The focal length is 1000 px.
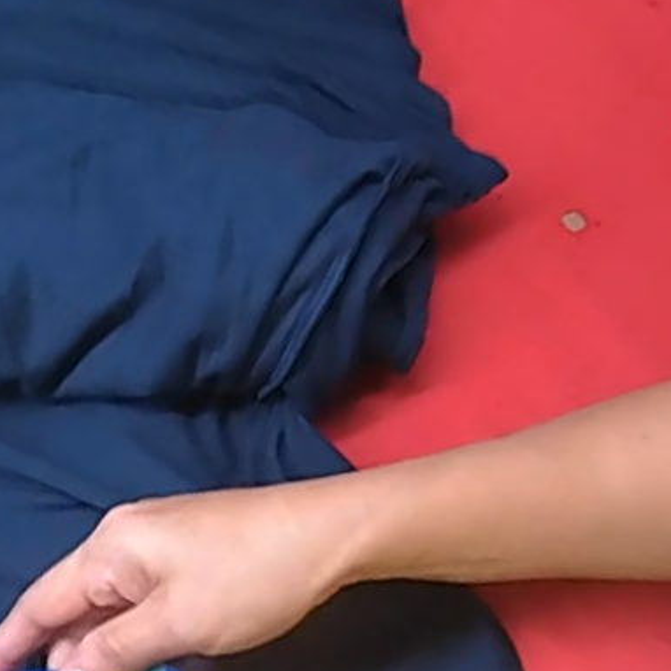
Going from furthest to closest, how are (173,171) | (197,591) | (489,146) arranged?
(489,146)
(173,171)
(197,591)

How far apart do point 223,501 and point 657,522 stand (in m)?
0.166

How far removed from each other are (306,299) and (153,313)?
0.208ft

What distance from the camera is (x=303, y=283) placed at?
416mm

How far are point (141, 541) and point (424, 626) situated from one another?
14.9 centimetres

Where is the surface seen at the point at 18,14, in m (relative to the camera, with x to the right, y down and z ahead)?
(-0.147, -0.148, 0.455)

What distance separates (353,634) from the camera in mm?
433

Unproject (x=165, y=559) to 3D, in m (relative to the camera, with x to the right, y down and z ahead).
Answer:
(-0.058, 0.076, 0.351)

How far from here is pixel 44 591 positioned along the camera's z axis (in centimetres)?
36.4

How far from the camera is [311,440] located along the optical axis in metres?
0.449

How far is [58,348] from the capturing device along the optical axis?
417mm

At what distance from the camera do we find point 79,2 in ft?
1.530

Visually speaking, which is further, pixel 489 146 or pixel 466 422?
pixel 489 146

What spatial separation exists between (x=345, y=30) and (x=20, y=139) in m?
0.184

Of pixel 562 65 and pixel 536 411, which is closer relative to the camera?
pixel 536 411

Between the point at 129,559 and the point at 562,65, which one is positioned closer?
the point at 129,559

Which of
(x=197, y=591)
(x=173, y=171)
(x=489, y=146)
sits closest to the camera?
(x=197, y=591)

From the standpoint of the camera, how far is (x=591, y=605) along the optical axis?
0.458 metres

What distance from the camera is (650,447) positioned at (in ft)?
1.262

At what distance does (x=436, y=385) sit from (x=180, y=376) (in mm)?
133

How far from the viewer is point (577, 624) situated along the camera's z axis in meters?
0.456

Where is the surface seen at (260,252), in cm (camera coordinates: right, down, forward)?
(-3.1, -3.5, 41.2)

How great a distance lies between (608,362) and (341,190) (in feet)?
0.576
